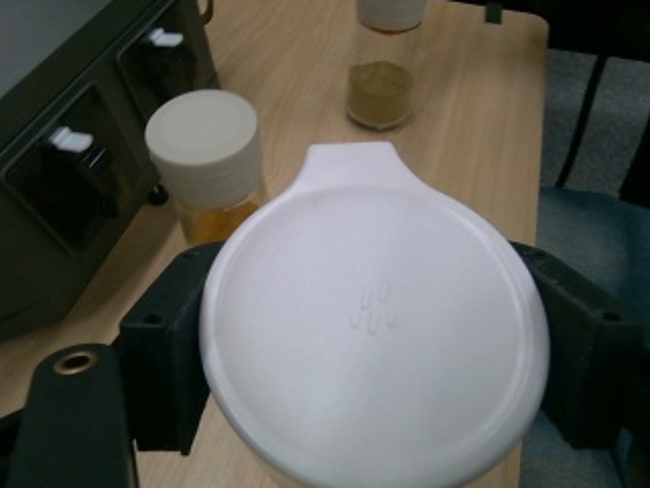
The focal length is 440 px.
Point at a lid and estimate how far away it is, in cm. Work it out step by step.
Location: (370, 275)
Edge pixels: (244, 224), (504, 454)
Apparent size = sqrt((504 - 244)^2 + (454 - 224)^2) = 347 px
True size ≈ 6.2 cm
Depth = focal length * true size / apparent size = 440 * 6.2 / 347 = 7.9 cm
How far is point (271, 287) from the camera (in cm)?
8.4
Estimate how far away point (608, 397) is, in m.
0.070
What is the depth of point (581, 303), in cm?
7.4
